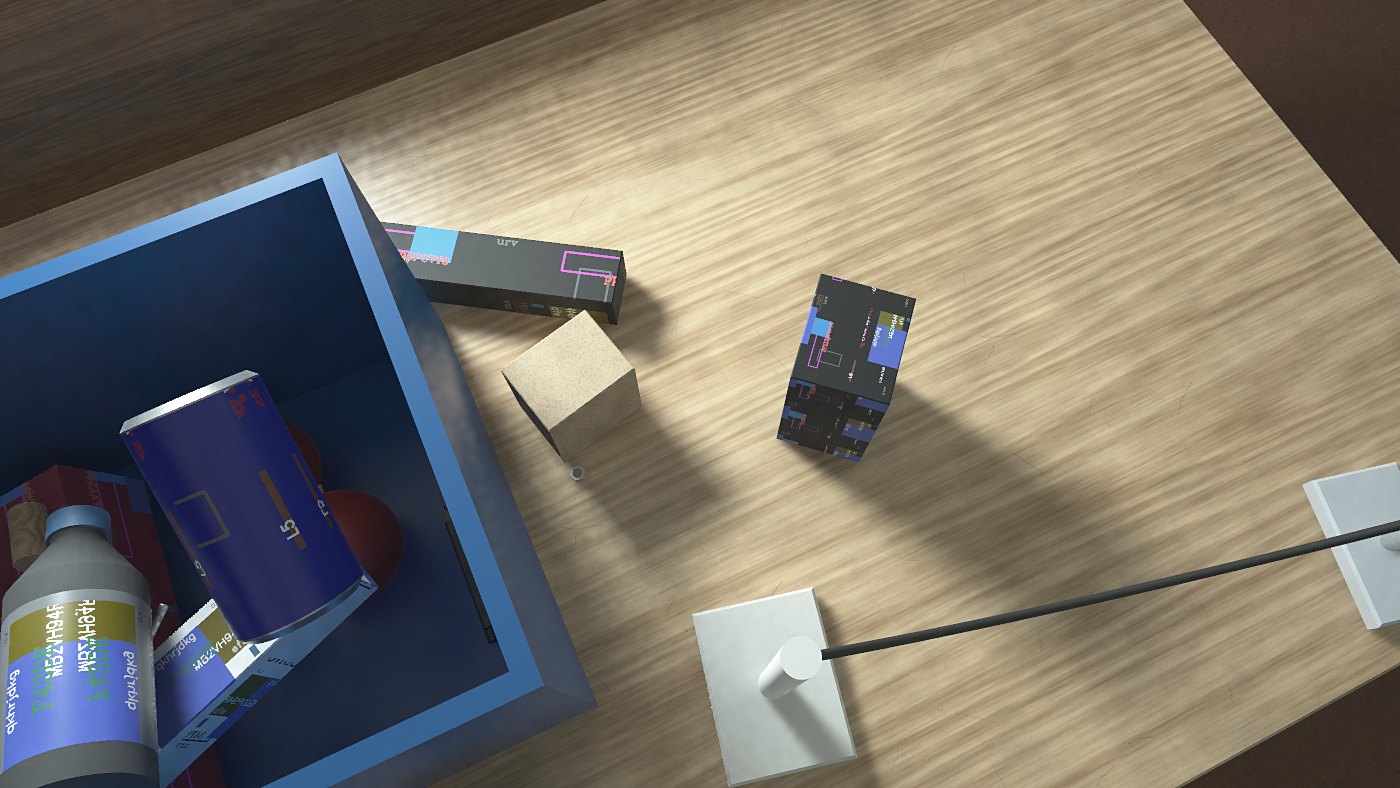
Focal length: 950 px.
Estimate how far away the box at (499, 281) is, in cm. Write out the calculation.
Real span ~ 5.3 cm
Endpoints: (496, 309), (505, 237)
Apparent span = sqrt((505 - 496)**2 + (309 - 237)**2) = 73 px
Distance = focal length * real span / apparent span = 950 * 5.3 / 73 = 69.0 cm
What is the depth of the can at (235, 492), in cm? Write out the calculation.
Real span ~ 12.0 cm
Endpoints: (184, 395), (306, 624)
Apparent span = sqrt((306 - 184)**2 + (624 - 395)**2) = 259 px
Distance = focal length * real span / apparent span = 950 * 12.0 / 259 = 44.0 cm
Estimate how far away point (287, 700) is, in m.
0.619
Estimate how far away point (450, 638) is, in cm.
63.2
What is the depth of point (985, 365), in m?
0.700
